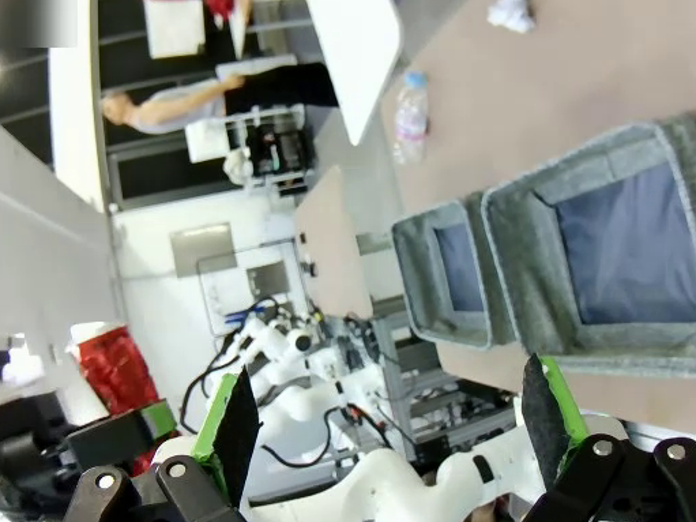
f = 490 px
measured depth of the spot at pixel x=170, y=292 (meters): 5.7
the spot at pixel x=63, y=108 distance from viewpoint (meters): 4.9
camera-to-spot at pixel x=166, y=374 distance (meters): 5.5
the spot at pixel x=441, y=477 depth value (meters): 0.8
